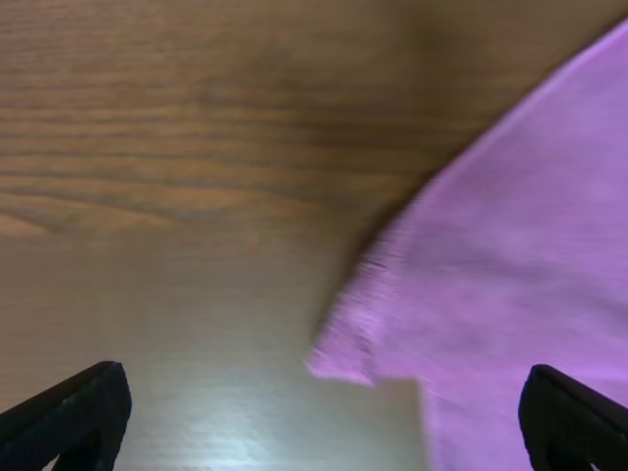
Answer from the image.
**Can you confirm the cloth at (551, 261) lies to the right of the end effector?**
yes

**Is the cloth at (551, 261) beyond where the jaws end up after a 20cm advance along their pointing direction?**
no

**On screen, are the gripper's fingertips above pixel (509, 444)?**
yes

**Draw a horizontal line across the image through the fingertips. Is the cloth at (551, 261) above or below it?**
above

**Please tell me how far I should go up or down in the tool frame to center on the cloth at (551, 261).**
4.4cm down

